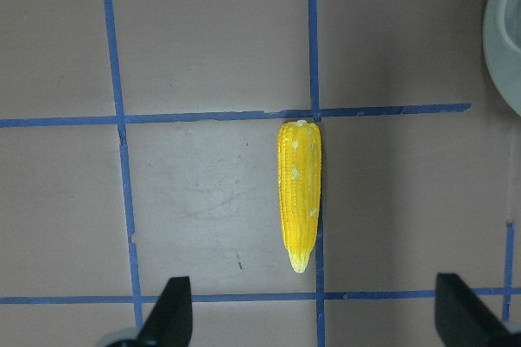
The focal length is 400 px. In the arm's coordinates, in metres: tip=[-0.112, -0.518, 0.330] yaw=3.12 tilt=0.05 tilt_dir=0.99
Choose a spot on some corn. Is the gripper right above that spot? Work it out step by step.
Corn: at (298, 148)
Spot straight below the gripper: (297, 155)
Offset right in the picture ≈ 0.002 m
Offset up in the picture ≈ 0.008 m
Picture right, in the arm's axes = (cos(yaw), sin(yaw)) = (cos(3.12), sin(3.12)) = (-1.000, 0.022)
Picture up, in the arm's axes = (-sin(yaw), cos(yaw)) = (-0.022, -1.000)
Move = offset right × picture right + offset up × picture up = 0.002 × (-1.000, 0.022) + 0.008 × (-0.022, -1.000) = (-0.002, -0.008) m
Goal = tip + move = (-0.112, -0.518) + (-0.002, -0.008) = (-0.114, -0.526) m
Length of the move = √((-0.002)² + (-0.008)²) = 0.008 m
Lined up (within 0.02 m)? 0.008 < 0.02, so yes
